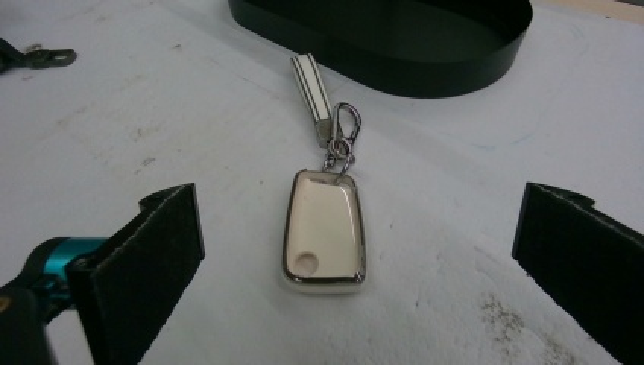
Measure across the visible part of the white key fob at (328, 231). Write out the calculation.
Real size ≈ 3.8 cm
Edge pixels: (286, 231), (362, 231)
Size in the image = 362 - 286 = 76 px
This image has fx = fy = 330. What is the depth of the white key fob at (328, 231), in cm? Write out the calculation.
Depth = focal length · real size / size in the image = 330 · 3.8 / 76 = 16.5 cm
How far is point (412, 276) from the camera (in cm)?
16.0
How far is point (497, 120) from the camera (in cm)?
21.8
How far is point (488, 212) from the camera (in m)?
0.178
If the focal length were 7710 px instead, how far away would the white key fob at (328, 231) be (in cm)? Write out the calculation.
Depth = focal length · real size / size in the image = 7710 · 3.8 / 76 = 385.5 cm
